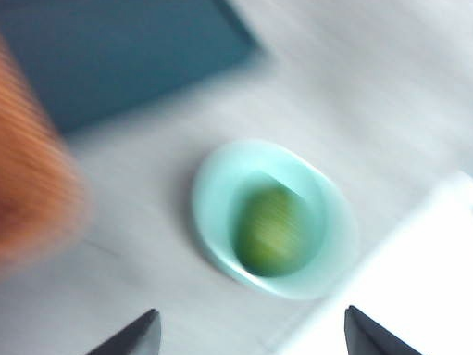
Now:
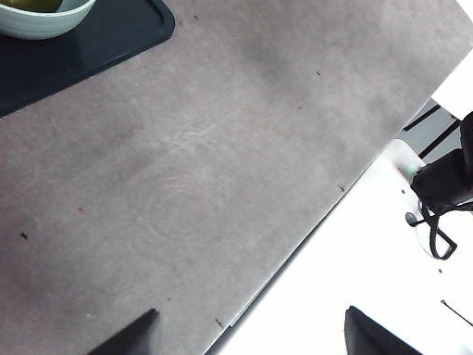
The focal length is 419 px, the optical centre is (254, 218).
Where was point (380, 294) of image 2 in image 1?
[457, 353]
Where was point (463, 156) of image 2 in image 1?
out of view
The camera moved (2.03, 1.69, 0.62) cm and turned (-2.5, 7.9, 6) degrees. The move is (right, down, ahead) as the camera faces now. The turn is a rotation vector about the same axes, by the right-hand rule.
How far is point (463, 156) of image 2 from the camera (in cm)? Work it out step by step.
Match in image 1: out of view, so can't triangulate
Depth ≈ 46.5 cm
